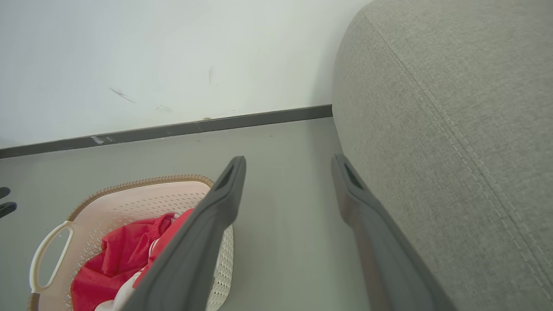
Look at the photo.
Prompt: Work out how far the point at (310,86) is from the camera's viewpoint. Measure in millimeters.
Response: 553 mm

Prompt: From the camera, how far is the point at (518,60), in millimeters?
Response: 155 mm

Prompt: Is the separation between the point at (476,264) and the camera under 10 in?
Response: Yes

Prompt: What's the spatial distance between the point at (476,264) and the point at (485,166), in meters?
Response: 0.063 m

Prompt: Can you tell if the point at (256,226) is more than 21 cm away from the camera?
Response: Yes

